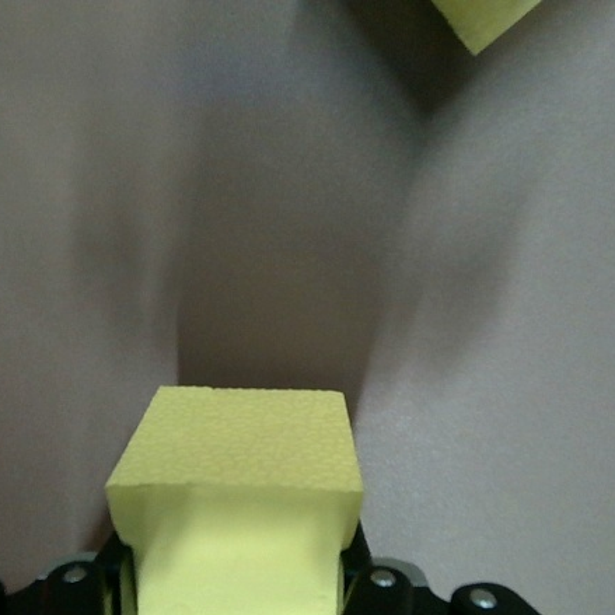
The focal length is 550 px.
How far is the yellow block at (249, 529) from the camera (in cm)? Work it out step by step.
Physical size ≈ 5.5 cm
Endpoints: (116, 529), (353, 529)
Size in the image = 353 − 116 = 237 px
Distance from the camera = focal length × physical size ÷ size in the image = 550 × 5.5 ÷ 237 = 12.8 cm
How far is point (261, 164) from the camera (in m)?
0.175
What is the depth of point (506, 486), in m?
0.191
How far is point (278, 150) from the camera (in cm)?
17.3
